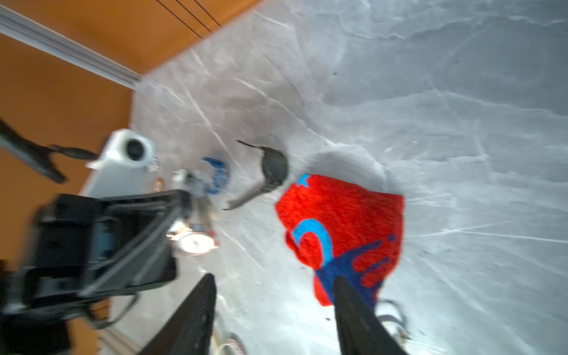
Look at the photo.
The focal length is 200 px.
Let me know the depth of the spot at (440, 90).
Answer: ~23.7 cm.
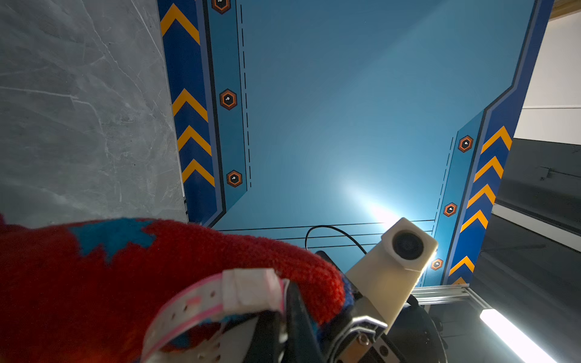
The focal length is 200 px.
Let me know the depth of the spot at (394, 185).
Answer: ~61.3 cm.
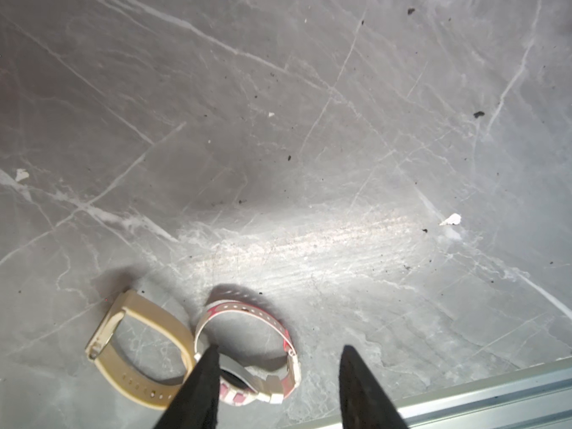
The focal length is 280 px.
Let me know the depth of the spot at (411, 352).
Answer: ~20.5 cm.
